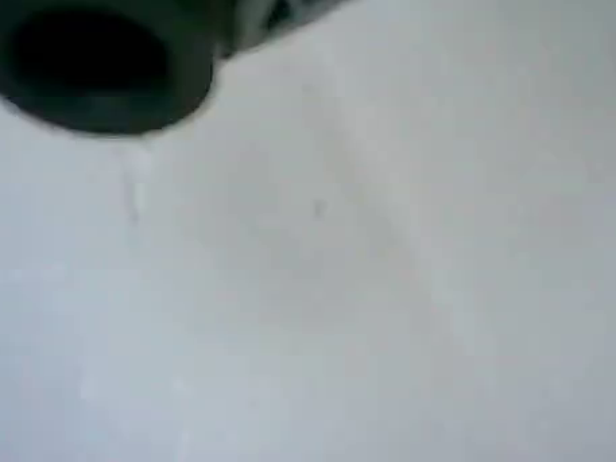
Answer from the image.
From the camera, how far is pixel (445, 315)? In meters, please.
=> 0.205 m.
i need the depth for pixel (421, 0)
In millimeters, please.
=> 193 mm.
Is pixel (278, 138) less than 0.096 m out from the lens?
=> No.
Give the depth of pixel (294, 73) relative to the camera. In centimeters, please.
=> 20.8 cm.
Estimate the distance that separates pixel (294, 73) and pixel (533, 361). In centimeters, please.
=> 12.5 cm.
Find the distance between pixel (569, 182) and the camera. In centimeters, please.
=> 18.8 cm.
